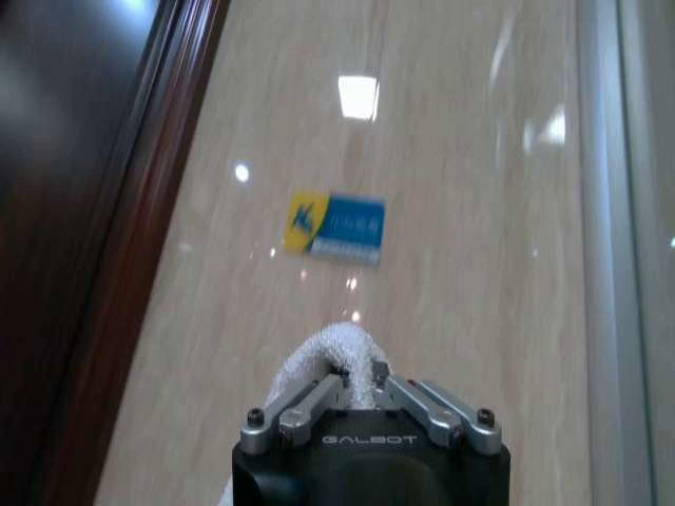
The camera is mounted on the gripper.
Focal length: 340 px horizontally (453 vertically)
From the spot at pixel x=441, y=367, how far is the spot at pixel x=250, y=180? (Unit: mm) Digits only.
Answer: 303
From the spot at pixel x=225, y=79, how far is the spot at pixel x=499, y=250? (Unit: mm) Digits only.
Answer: 419
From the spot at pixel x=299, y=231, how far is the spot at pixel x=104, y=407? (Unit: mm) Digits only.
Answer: 277
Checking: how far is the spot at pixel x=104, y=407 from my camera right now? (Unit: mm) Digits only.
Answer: 400
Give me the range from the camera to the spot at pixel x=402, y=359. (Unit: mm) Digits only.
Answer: 398
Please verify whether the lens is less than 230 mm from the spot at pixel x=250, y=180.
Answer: No
